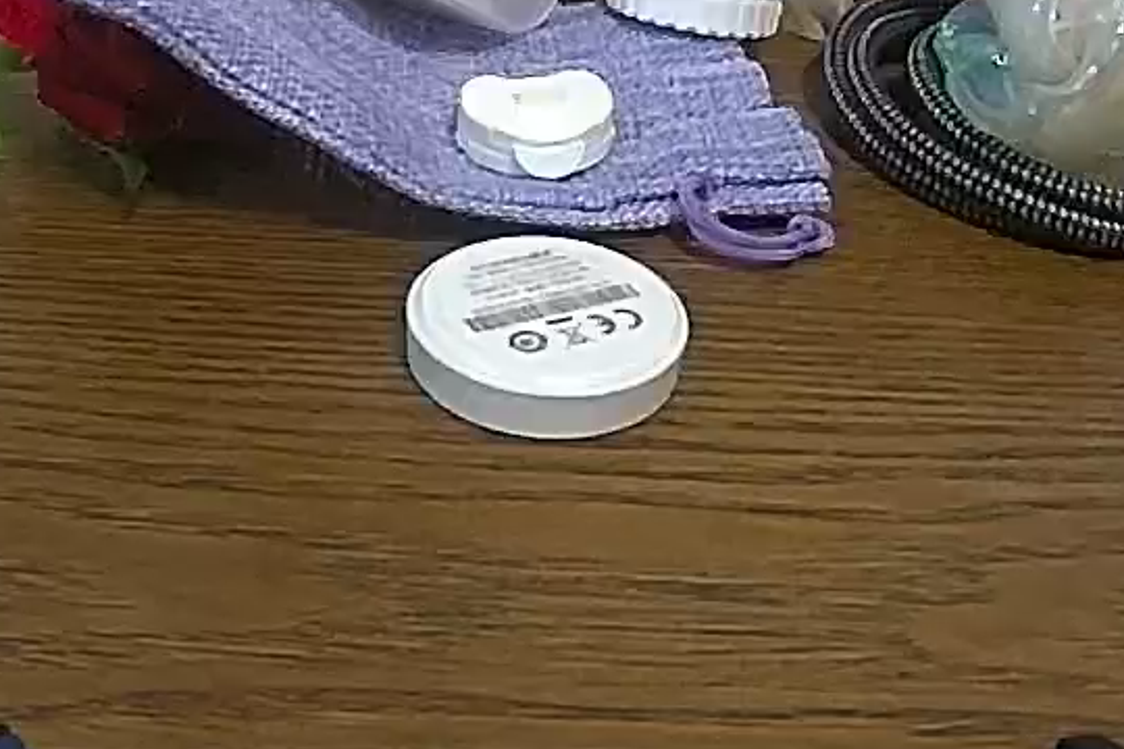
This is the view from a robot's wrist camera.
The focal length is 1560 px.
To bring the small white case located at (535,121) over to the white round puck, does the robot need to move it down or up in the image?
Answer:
down
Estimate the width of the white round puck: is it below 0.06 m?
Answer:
yes
